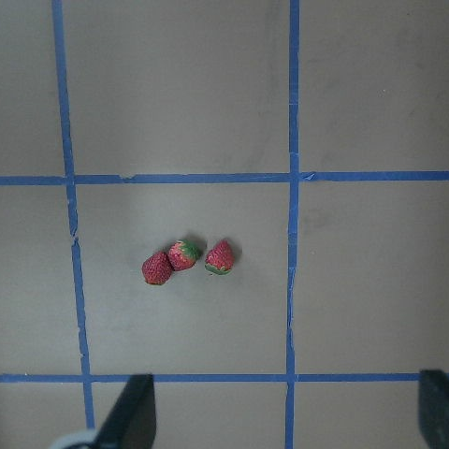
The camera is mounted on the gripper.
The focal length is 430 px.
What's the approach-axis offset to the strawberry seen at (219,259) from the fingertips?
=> 0.300m
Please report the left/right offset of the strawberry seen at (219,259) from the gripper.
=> 0.049m to the left
